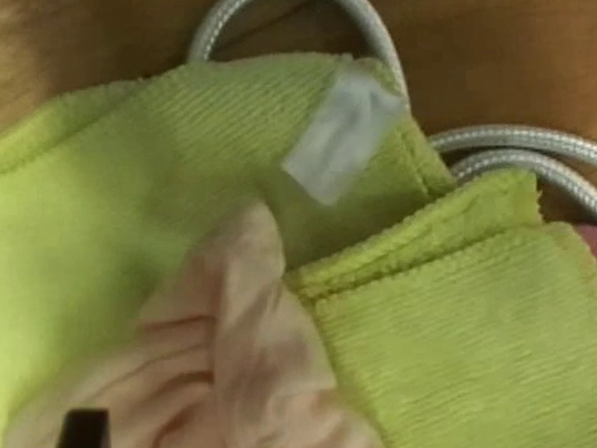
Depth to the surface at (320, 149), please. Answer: 24.4 cm
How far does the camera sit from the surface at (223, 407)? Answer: 21.3 cm
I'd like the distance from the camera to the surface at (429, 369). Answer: 23.3 cm
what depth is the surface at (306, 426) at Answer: 20.9 cm
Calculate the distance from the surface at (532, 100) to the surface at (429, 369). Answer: 8.8 cm
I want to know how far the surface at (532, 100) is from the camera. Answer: 27.7 cm
